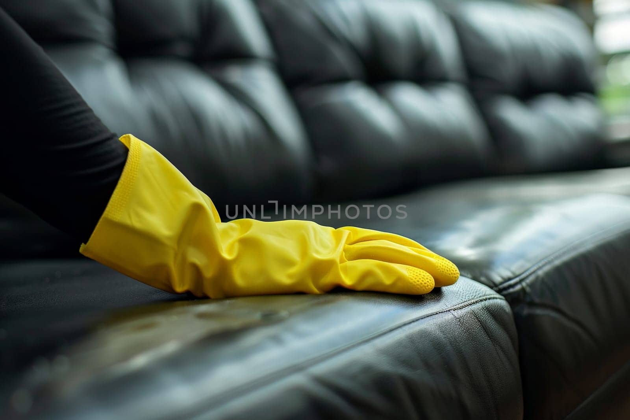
Along the camera's viewing axis, the yellow rubber glove at (244, 247) is 594 millimeters out.
